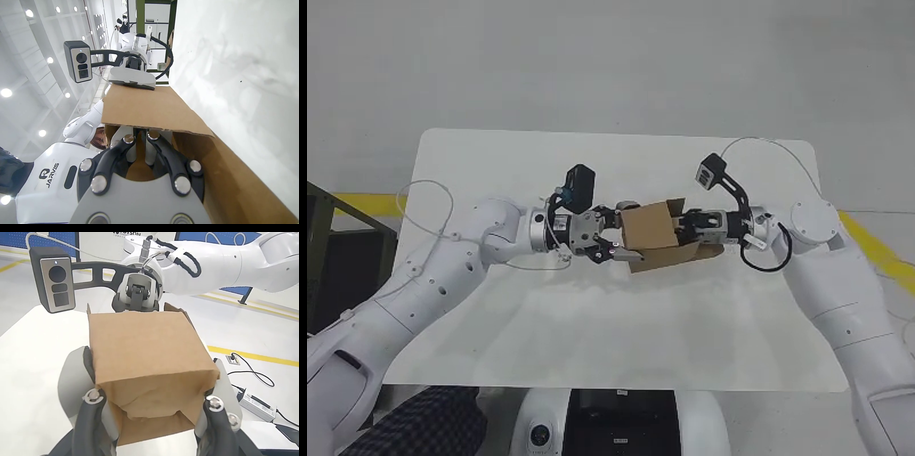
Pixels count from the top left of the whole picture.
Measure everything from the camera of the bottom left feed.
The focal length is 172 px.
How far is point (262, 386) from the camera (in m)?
1.509
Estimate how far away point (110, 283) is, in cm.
24.2
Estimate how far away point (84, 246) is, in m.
2.517
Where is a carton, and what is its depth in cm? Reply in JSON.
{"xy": [148, 347], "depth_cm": 10.6}
